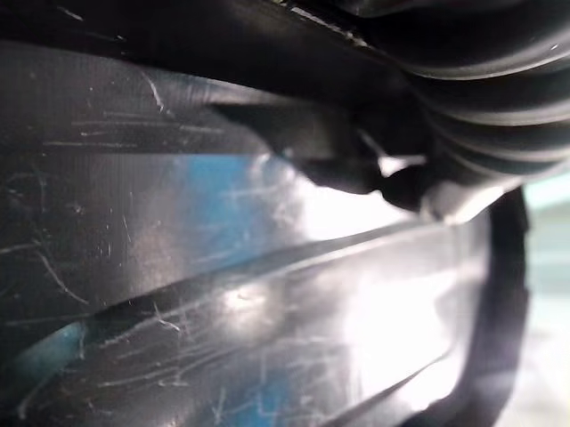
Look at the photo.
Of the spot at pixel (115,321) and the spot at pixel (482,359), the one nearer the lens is the spot at pixel (115,321).
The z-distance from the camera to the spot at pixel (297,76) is 3 inches.
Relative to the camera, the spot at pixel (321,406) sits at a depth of 4 inches.
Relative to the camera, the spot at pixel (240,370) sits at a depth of 3 inches.
